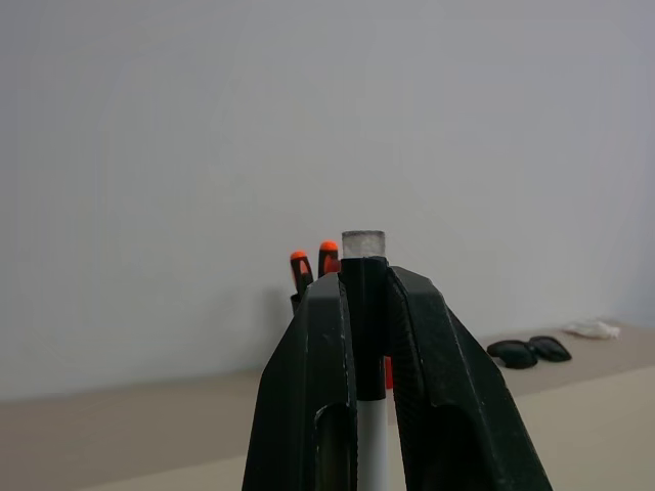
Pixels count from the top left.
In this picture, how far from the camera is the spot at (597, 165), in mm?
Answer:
779 mm
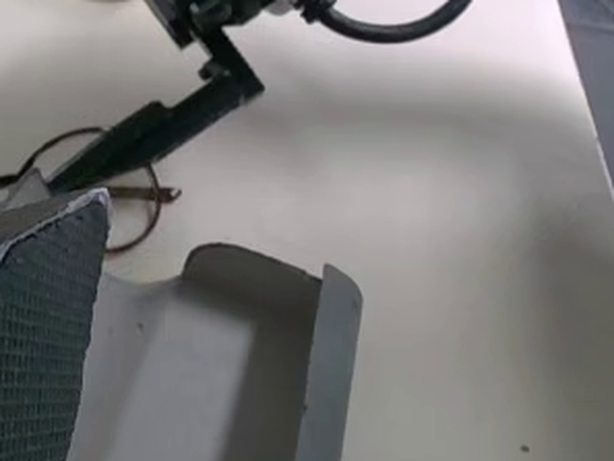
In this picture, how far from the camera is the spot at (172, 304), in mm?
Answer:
268 mm
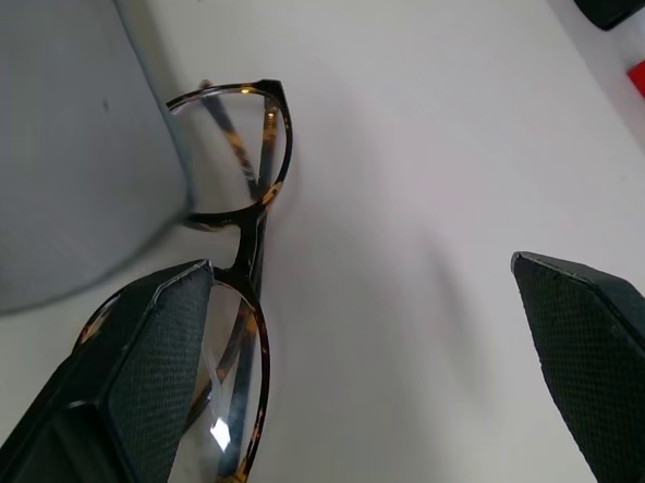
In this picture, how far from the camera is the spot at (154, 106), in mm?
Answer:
137 mm
